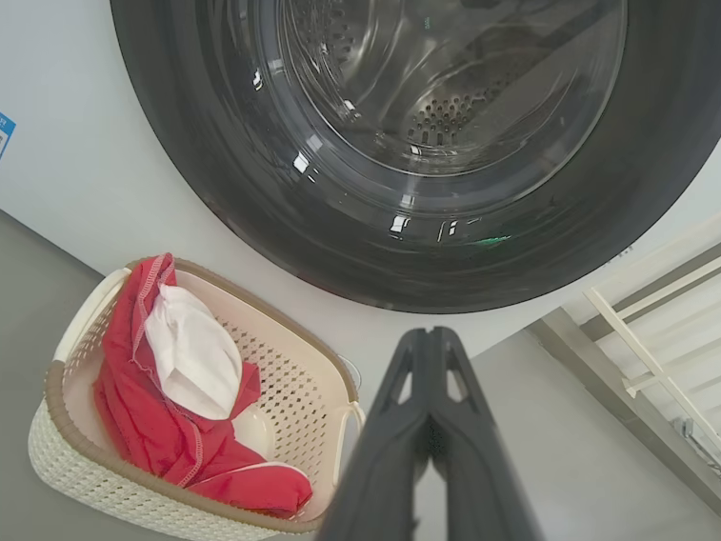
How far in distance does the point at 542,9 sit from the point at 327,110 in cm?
21.8

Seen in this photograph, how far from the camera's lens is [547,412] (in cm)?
127.3

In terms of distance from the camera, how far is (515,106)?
0.409 meters

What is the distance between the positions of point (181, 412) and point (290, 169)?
0.253m

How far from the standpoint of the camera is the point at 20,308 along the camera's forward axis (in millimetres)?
509

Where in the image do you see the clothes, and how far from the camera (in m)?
(172,410), 0.464 m

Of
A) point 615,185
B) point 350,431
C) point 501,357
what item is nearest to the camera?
point 615,185

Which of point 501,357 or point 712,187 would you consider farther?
point 501,357

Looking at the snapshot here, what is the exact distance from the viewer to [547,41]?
36.5cm

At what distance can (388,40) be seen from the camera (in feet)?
1.388

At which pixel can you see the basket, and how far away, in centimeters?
[95, 485], 39.3 centimeters

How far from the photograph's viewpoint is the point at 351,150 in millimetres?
478

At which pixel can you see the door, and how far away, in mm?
(676,142), 343 mm

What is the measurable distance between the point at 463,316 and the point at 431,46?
0.948 feet

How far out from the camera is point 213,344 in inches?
18.62

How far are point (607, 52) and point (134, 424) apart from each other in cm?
52.6

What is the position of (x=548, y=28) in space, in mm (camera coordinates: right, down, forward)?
(154, -200, 359)

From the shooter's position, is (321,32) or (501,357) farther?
(501,357)

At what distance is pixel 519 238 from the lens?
43.1cm

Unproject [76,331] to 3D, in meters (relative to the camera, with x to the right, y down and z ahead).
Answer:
(-0.220, 0.048, 0.394)
